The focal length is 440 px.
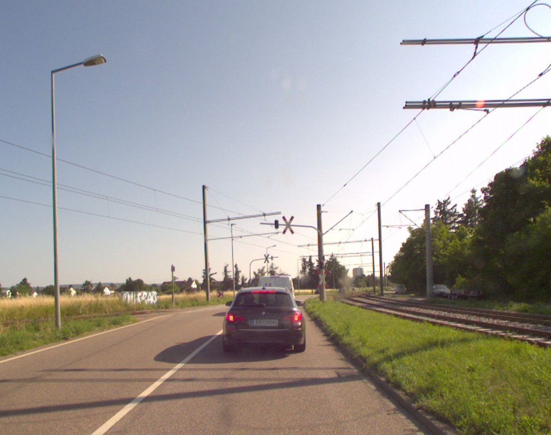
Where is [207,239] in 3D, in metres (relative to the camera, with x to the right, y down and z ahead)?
(-6.23, 2.12, 39.84)

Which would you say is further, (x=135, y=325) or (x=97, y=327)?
(x=135, y=325)

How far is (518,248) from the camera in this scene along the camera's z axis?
29.7m

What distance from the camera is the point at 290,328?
351 inches

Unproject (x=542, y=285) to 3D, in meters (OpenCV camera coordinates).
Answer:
(17.80, 4.66, 30.11)

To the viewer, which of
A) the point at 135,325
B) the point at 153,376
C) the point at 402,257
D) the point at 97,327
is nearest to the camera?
the point at 153,376

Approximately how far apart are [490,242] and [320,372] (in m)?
33.6

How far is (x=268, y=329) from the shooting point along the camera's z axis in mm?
8914

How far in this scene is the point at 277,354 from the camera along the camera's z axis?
913cm

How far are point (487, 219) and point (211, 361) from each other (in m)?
34.0

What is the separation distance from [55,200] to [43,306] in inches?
459

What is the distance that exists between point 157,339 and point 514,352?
8.78m

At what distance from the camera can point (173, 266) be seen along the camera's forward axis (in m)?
33.7

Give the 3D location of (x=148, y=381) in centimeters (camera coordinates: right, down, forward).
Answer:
(-202, 255, 657)

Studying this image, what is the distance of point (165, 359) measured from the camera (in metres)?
8.52

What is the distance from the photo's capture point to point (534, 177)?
34.3 meters

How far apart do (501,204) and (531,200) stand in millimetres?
1994

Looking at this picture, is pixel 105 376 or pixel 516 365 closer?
pixel 516 365

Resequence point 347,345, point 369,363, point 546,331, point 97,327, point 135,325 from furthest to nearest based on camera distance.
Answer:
point 135,325 → point 97,327 → point 546,331 → point 347,345 → point 369,363

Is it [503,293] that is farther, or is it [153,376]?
[503,293]

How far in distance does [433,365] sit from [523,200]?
3301cm

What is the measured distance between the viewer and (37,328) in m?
12.6

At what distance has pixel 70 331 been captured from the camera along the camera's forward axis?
39.8 ft
